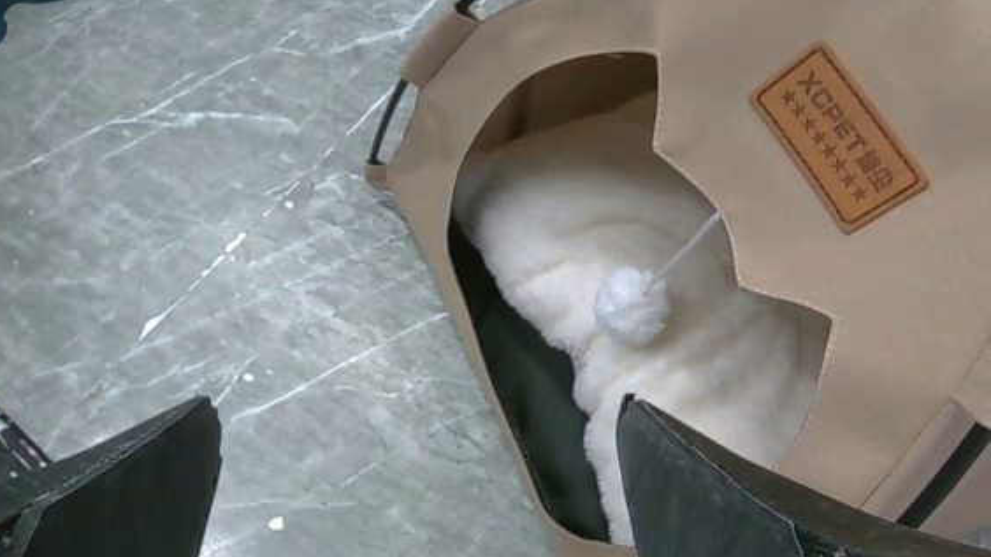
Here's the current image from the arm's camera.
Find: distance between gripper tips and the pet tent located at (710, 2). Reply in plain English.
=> Distance from the fingertips to the pet tent located at (710, 2): 212 mm.
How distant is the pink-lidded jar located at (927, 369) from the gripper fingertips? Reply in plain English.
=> This photo doesn't show any pink-lidded jar.
